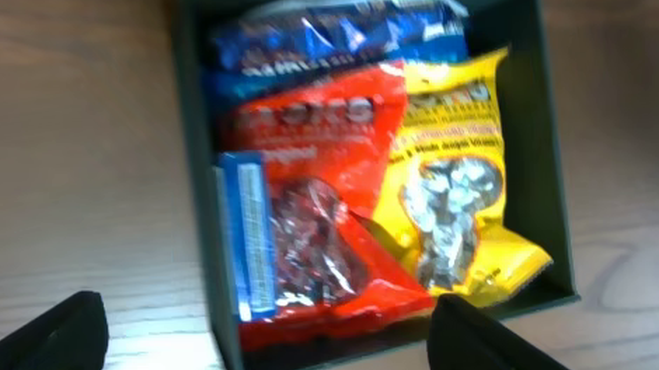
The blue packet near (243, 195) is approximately 0.9 inches in width.
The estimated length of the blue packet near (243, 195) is 3.0 inches.
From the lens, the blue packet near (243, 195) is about 8.0 inches away.
